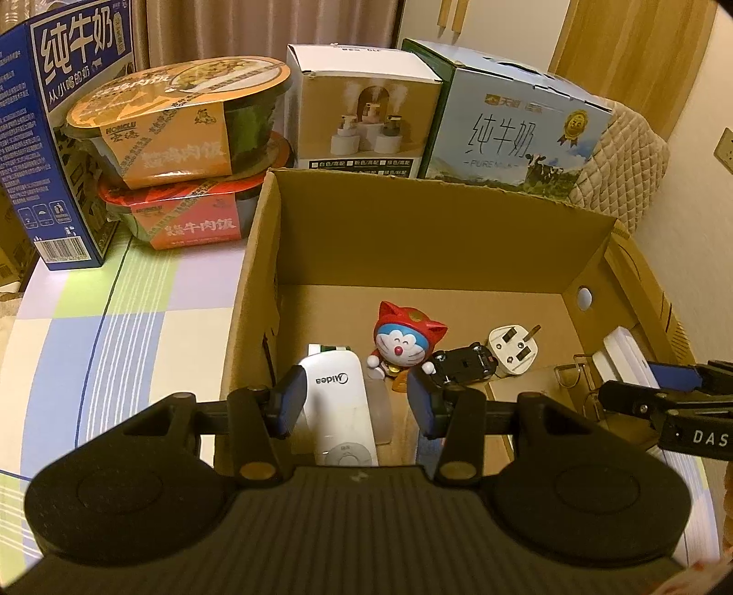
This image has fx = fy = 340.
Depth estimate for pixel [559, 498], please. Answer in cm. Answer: About 4.6 cm.
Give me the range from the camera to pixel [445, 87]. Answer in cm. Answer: Depth: 27.1 cm.
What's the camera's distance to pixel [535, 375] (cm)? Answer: It's roughly 28.5 cm from the lens.
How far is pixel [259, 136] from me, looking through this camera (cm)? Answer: I'd say 27.0 cm.
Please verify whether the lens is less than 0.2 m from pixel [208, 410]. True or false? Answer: true
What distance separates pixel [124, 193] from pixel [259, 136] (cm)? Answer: About 13.6 cm apart.
